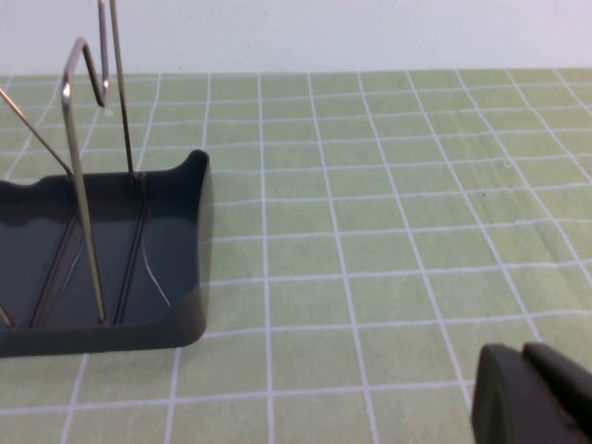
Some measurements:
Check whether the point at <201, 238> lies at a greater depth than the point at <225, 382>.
yes
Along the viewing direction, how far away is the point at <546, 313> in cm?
33.2
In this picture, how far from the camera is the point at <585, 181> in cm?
43.9
